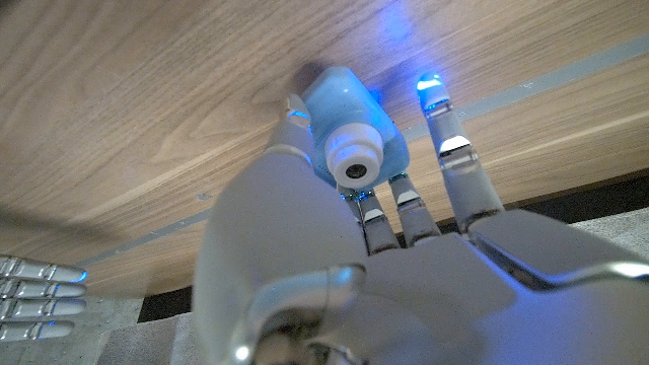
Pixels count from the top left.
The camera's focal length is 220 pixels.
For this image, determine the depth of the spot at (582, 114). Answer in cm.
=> Approximately 22.2 cm.
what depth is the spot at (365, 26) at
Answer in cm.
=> 14.4 cm.
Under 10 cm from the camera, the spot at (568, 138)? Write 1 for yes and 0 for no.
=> 0
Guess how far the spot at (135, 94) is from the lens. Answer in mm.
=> Its depth is about 167 mm.
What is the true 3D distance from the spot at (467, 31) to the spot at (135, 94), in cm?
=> I'd say 24.1 cm.
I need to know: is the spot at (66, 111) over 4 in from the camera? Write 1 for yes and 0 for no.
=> 1
